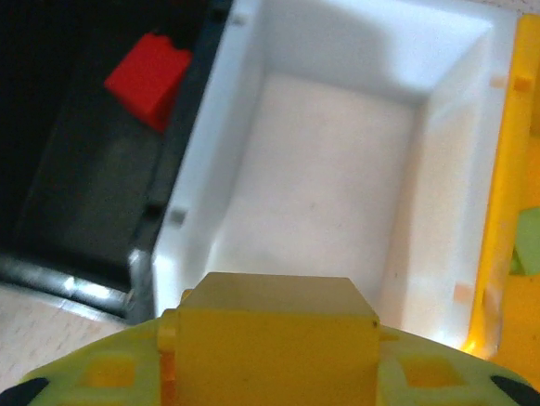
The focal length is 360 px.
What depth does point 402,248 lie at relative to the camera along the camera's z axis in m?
0.192

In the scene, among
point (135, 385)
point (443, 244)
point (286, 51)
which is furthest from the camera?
point (286, 51)

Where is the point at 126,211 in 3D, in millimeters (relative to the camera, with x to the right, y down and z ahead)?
(-87, 5, 217)

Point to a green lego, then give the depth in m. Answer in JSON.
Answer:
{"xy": [534, 241], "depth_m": 0.182}

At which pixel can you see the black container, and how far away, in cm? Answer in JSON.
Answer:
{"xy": [66, 154], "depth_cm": 22.3}

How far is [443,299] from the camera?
5.43 inches

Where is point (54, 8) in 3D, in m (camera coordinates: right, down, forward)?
(-0.122, -0.110, 0.201)

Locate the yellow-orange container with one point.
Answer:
[530, 117]

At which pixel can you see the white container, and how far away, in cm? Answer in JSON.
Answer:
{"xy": [335, 173], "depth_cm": 22.2}

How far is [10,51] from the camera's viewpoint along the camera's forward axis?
181mm

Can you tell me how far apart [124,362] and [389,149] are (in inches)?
7.82

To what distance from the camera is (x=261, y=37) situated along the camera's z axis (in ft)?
0.596

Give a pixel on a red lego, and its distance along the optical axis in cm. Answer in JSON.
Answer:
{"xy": [147, 66], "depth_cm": 20.0}

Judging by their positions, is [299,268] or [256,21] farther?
[299,268]

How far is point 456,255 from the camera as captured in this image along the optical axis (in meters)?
0.139

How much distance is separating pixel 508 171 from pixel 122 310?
180 mm

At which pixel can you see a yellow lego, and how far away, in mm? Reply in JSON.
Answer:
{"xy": [270, 334], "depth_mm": 63}

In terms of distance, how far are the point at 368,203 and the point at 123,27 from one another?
189 millimetres

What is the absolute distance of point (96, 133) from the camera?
0.227m

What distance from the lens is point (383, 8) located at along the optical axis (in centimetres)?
16.2

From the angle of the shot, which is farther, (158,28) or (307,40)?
(158,28)

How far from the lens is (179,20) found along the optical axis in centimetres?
20.7

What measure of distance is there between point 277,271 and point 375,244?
0.059 meters
